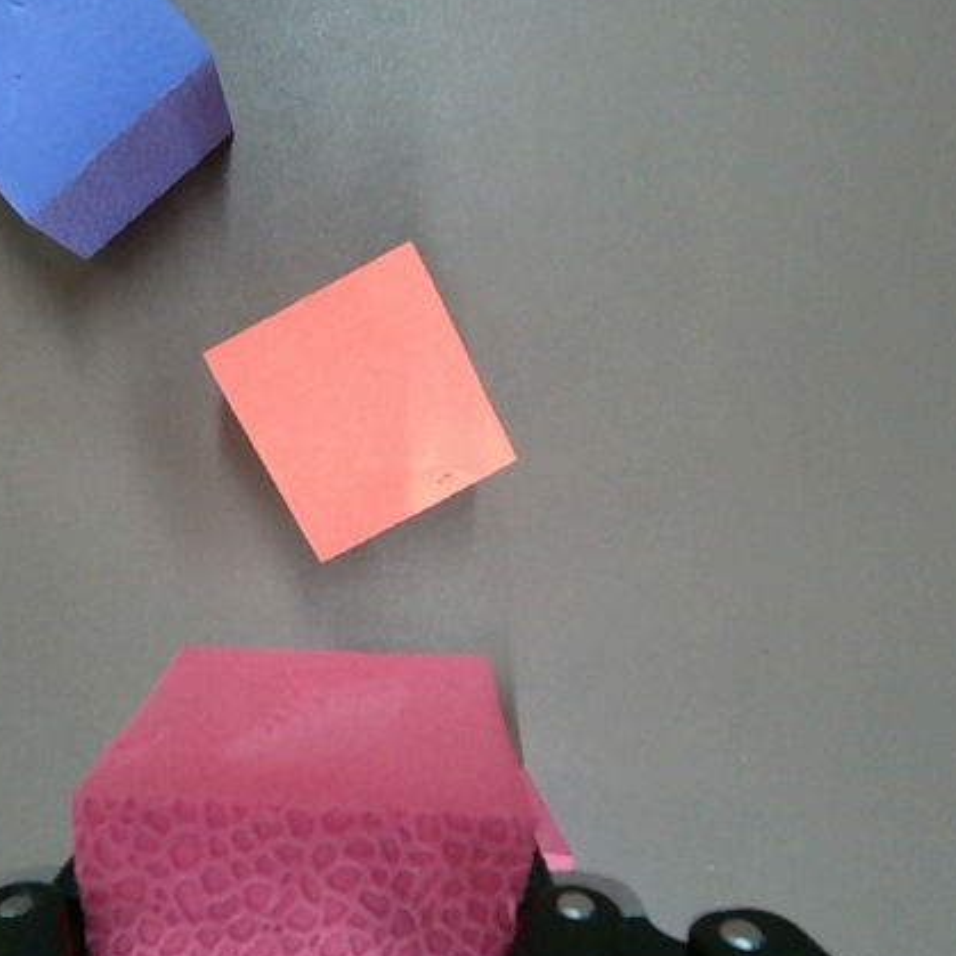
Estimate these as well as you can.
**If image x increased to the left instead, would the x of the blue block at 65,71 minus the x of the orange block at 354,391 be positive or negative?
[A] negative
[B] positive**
B

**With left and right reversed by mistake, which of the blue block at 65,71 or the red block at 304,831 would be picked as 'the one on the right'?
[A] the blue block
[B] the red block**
A

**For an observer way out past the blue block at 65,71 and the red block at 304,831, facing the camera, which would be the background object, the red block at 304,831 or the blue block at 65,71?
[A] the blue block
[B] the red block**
B

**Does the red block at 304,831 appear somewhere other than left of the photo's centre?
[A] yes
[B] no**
B

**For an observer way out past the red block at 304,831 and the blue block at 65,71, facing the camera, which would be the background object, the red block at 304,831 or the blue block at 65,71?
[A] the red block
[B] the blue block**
A

